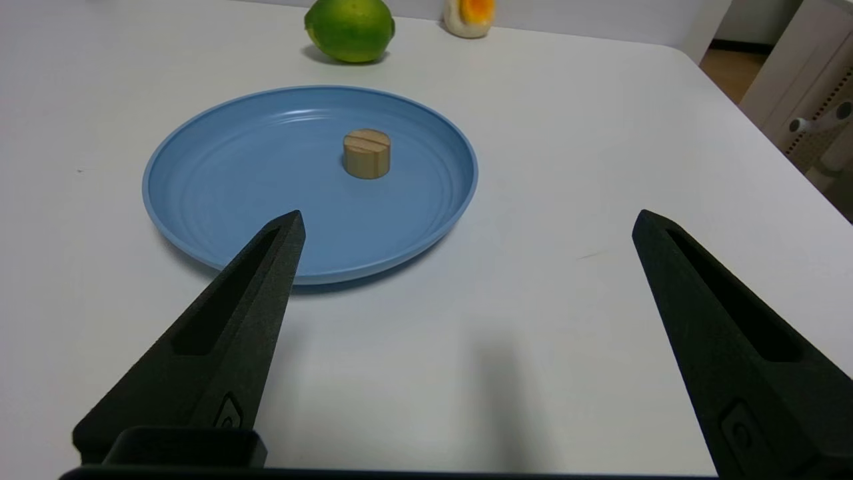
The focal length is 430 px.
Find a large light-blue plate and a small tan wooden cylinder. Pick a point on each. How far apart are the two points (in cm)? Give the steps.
Large light-blue plate: pixel (220, 199), depth ≈ 26.7 cm
Small tan wooden cylinder: pixel (366, 154), depth ≈ 28.1 cm
Gap across the image ≈ 9.3 cm
Depth gap = 28.1 - 26.7 = 1.4 cm
Straight-line distance = √(gap across the image² + depth gap²) = √(9.3² + 1.4²) = 9.4 cm
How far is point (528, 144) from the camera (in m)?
0.355
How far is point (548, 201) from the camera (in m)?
0.303
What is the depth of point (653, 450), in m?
0.182
